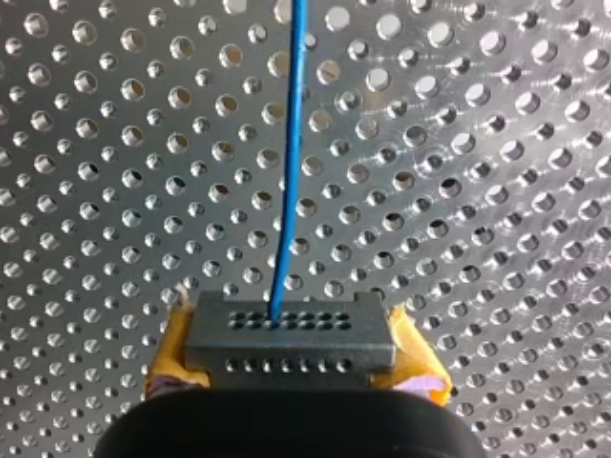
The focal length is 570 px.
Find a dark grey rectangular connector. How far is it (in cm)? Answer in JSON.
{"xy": [319, 348], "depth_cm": 11.4}
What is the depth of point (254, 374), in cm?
11.8
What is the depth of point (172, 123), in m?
0.25
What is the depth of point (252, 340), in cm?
11.6
